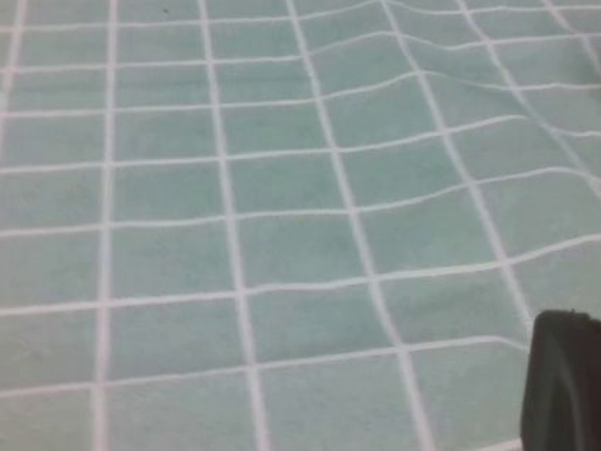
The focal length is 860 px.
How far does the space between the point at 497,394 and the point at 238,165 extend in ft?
0.476

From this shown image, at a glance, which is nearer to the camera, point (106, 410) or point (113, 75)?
point (106, 410)

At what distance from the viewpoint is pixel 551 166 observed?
1.182 feet

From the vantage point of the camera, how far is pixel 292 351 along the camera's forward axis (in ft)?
0.932

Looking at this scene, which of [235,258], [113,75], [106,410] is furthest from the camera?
[113,75]

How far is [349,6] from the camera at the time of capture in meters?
0.466

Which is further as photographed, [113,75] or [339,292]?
[113,75]

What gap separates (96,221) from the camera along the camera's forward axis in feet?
1.089

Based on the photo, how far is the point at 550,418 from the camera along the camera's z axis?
0.086m

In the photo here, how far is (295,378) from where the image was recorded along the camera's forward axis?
0.904 ft

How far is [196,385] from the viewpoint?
27.3cm

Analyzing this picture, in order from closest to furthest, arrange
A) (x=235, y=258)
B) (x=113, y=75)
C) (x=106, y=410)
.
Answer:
(x=106, y=410) → (x=235, y=258) → (x=113, y=75)

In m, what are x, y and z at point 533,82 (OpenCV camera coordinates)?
(0.109, -0.067, 0.409)

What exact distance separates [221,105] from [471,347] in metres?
0.170

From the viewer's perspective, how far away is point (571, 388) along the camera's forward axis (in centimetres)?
8.9

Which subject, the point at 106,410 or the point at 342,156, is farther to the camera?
the point at 342,156

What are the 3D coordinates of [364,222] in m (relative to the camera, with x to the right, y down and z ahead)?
(0.024, -0.001, 0.333)

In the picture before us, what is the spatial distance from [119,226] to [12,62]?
0.141 metres

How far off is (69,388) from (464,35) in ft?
0.902

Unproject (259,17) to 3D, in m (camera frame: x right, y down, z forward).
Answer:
(-0.022, -0.111, 0.456)

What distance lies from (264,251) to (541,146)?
13.3 centimetres

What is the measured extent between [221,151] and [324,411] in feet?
0.460

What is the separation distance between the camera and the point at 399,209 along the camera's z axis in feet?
1.112
